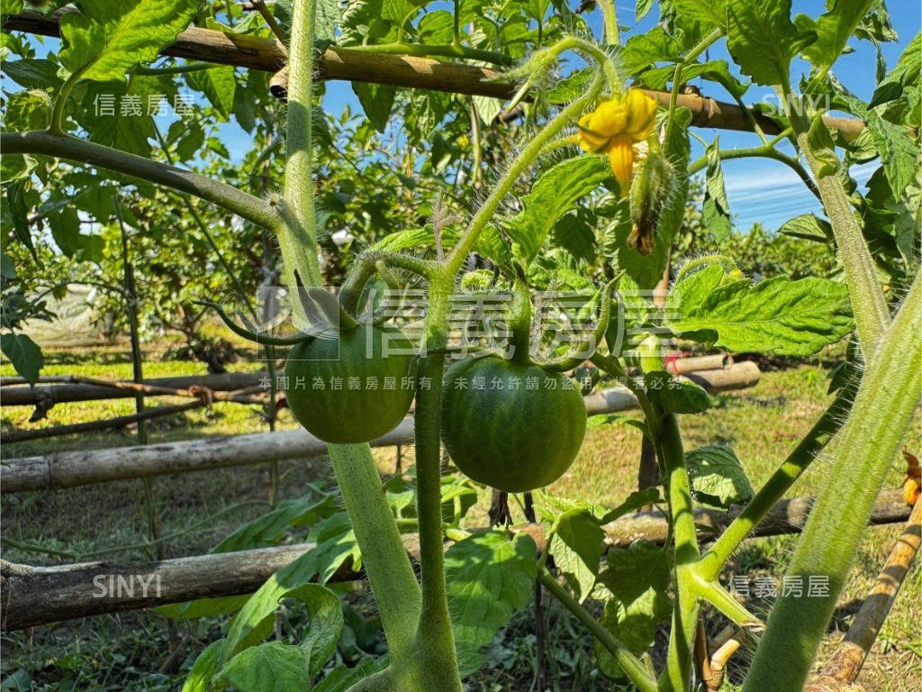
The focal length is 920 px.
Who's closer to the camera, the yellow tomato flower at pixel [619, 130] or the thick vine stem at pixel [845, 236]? the yellow tomato flower
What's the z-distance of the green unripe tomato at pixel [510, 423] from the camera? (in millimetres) 305 mm
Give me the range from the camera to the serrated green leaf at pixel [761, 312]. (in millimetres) 372 mm
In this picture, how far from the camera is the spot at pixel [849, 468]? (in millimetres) 288 mm
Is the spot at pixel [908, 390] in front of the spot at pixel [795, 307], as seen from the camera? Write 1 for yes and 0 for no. 1
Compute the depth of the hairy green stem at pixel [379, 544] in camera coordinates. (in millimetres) 344 mm
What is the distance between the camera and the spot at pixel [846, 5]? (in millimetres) 364 mm
